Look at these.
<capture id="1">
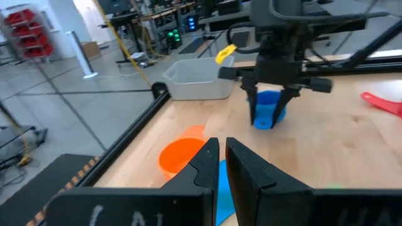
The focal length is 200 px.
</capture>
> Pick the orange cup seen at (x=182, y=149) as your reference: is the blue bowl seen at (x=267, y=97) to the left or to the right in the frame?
right
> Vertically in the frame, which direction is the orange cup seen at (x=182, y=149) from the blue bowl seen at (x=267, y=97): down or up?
down
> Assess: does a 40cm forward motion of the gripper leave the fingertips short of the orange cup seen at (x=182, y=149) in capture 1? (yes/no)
no
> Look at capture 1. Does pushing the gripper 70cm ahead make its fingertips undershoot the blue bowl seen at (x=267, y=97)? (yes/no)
no
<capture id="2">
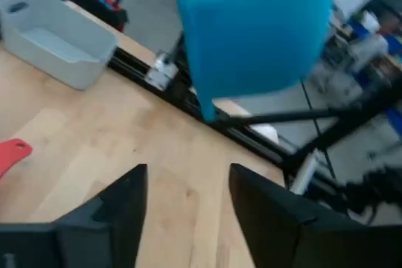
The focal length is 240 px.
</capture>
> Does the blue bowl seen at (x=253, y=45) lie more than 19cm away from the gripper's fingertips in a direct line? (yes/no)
no
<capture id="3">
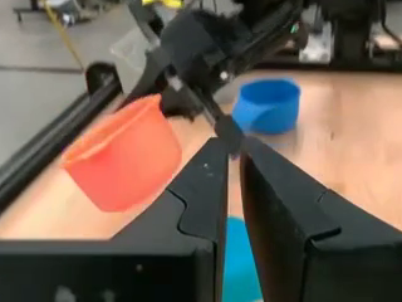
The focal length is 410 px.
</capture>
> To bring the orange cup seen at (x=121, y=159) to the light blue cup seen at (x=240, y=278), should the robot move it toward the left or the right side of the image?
right
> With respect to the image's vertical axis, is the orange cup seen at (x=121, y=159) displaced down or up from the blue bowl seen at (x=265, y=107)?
down
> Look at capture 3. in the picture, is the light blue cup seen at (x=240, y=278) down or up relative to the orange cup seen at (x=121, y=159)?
down
